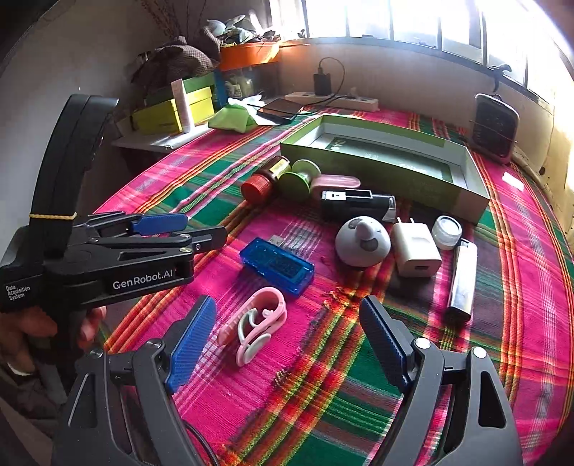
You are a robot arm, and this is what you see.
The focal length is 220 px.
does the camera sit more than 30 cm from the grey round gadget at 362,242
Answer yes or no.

No.

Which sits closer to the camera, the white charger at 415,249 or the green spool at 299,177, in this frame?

The white charger, I think.

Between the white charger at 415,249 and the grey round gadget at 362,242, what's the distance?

roughly 4 cm

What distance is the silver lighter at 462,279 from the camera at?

It's roughly 13 cm from the lens.

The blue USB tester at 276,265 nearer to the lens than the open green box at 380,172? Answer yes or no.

Yes.

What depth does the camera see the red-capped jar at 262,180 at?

20 cm, roughly.

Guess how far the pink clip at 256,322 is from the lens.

Maybe 13 cm.

